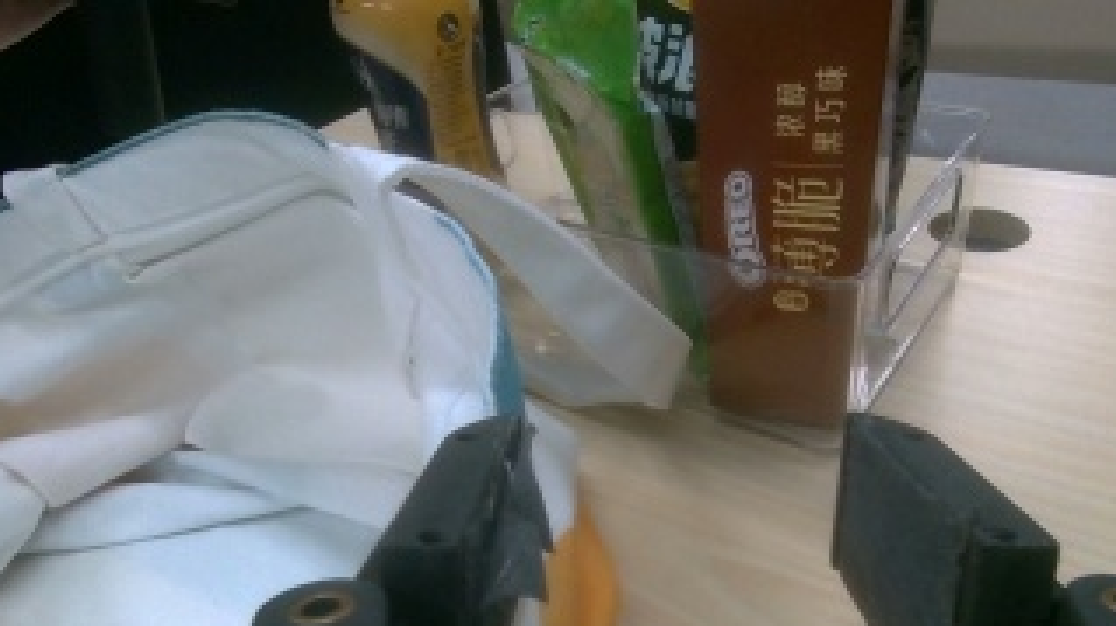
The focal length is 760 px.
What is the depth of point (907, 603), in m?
0.083
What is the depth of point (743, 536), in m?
0.266
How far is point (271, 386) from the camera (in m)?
0.336
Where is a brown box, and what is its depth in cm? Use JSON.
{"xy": [792, 57], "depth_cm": 20.8}
